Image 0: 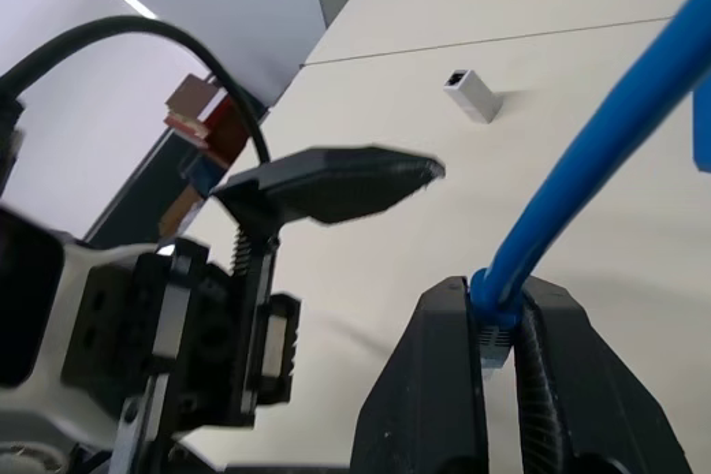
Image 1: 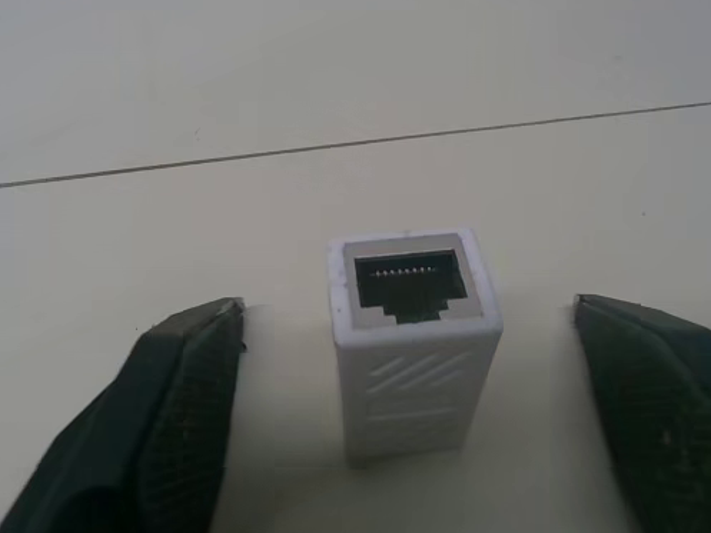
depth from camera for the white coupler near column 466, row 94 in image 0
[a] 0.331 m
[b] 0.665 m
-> [a]
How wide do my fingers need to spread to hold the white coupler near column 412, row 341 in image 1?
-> 0.022 m.
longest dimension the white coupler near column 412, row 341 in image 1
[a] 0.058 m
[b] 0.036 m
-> [b]
